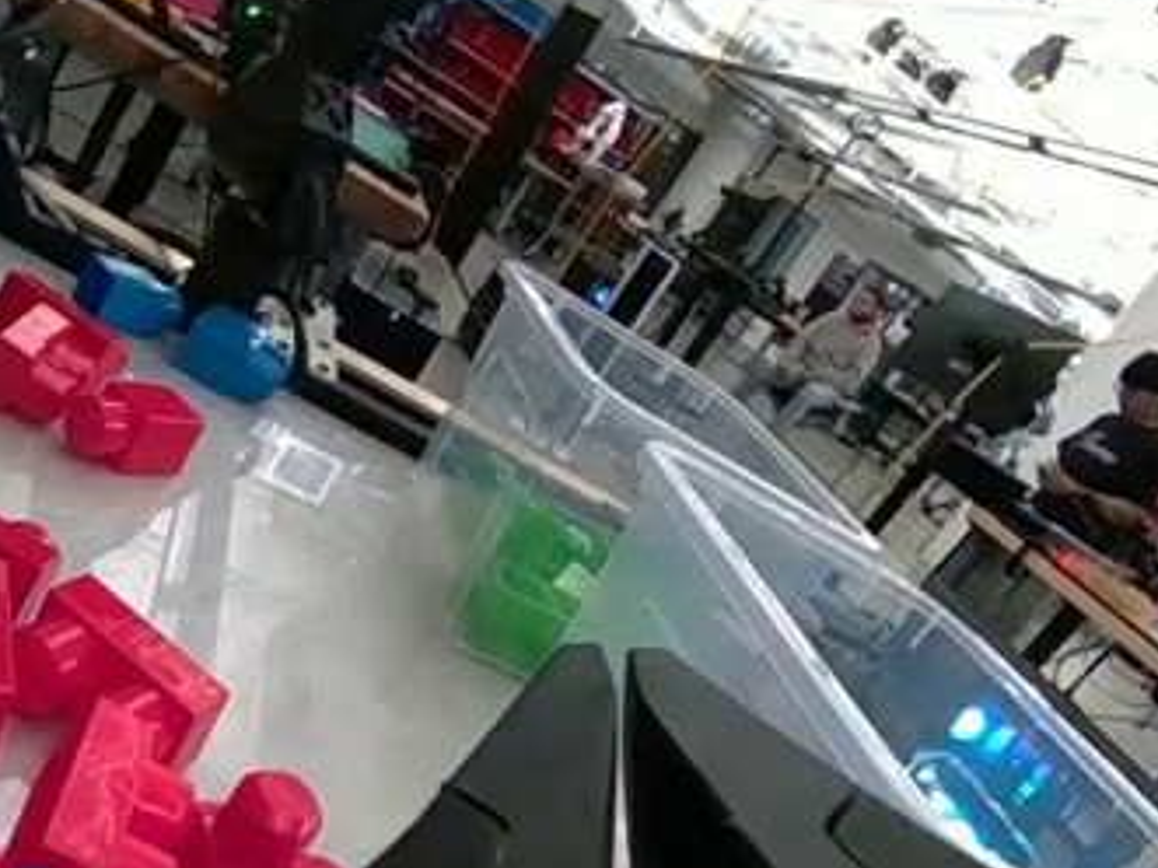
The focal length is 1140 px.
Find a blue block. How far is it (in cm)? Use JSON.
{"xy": [127, 295], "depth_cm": 67.3}
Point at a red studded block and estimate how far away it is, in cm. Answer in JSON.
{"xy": [96, 656], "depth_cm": 34.7}
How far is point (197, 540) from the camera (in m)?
0.507
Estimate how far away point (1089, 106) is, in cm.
521.6
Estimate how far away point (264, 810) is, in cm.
30.8
